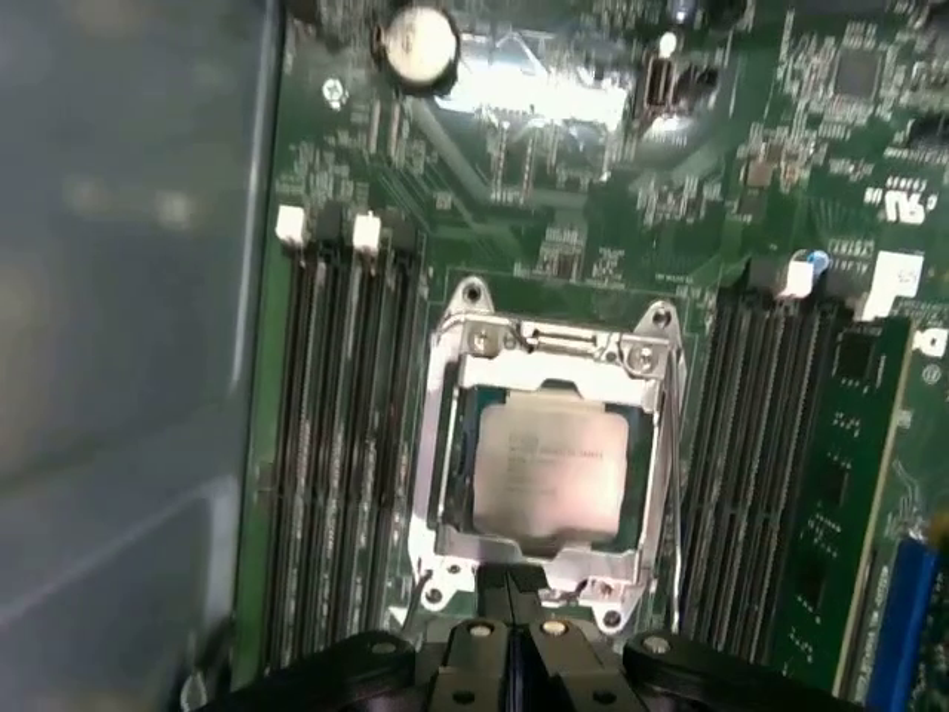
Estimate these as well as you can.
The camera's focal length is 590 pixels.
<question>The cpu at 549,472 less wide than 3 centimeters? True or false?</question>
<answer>false</answer>
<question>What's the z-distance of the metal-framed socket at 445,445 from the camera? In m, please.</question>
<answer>0.179 meters, roughly.</answer>
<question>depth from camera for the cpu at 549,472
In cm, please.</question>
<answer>I'd estimate 17.4 centimeters.</answer>
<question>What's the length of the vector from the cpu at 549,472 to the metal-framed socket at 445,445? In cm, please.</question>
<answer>The distance is about 3.2 centimeters.</answer>
